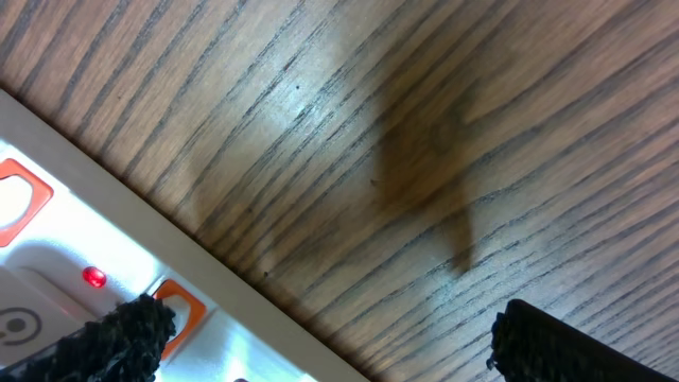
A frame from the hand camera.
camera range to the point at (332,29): 9.4 cm
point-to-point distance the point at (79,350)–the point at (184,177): 5.8 cm
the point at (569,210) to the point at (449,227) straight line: 3.6 cm
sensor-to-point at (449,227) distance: 10.9 cm
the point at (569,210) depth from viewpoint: 10.4 cm
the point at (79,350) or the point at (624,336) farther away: the point at (624,336)
